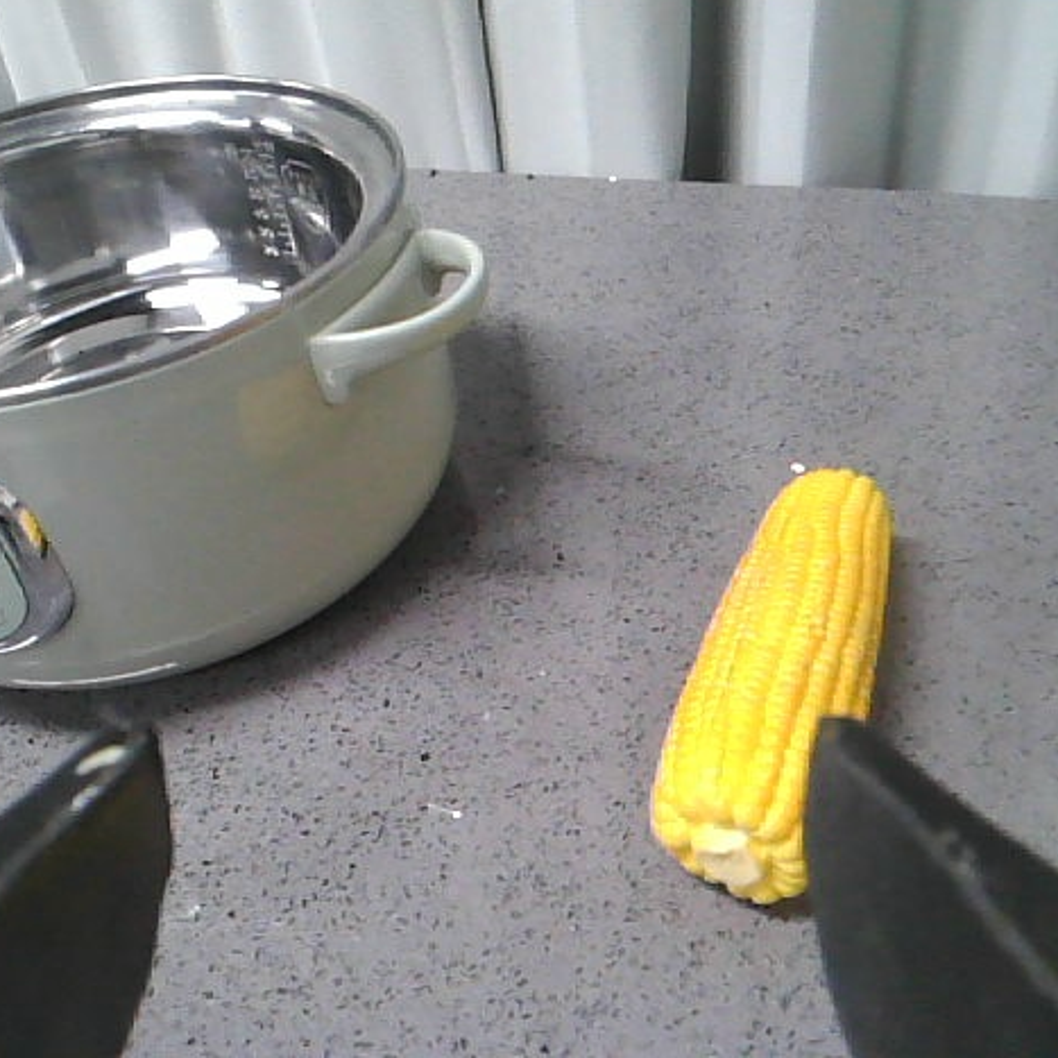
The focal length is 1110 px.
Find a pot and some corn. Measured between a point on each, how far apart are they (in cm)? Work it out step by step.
Pot: pixel (21, 411), depth ≈ 30.3 cm
Corn: pixel (787, 651), depth ≈ 31.4 cm
Offset in the image plane ≈ 22.2 cm
Depth offset = 31.4 − 30.3 = 1.1 cm
Distance = √(offset in the image plane² + depth offset²) = √(22.2² + 1.1²) = 22.2 cm
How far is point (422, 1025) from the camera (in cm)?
29.3
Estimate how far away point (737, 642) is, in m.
0.321
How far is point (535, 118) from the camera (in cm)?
67.4
